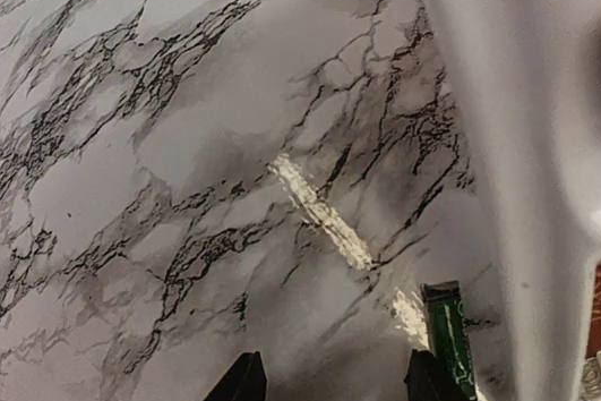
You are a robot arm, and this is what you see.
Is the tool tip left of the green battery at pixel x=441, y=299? Yes.
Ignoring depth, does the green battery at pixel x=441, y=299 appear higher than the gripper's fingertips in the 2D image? Yes.
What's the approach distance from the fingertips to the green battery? The green battery: 1.3 centimeters.
